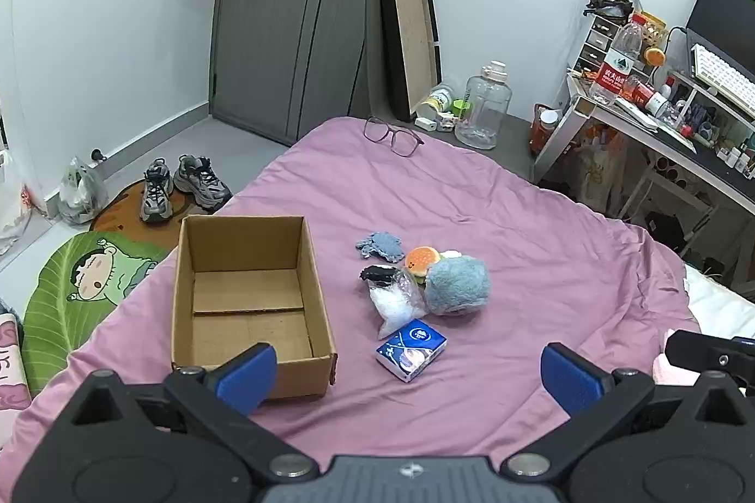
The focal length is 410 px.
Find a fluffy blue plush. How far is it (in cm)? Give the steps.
Position in the image: (458, 283)
Edge pixels: (425, 286), (490, 283)
Span in the image = √((490 - 425)² + (286 - 283)²) = 65 px
True span ≈ 7.9 cm
Distance = focal length × true span / span in the image = 410 × 7.9 / 65 = 49.8 cm
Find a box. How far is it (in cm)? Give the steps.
Position in the image: (415, 344)
Edge pixels: (395, 333), (427, 365)
Span in the image = √((427 - 395)² + (365 - 333)²) = 45 px
True span ≈ 5.3 cm
Distance = focal length × true span / span in the image = 410 × 5.3 / 45 = 48.3 cm
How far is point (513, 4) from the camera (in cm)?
103.0
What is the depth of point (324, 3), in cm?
119.7
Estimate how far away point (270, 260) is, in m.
0.489
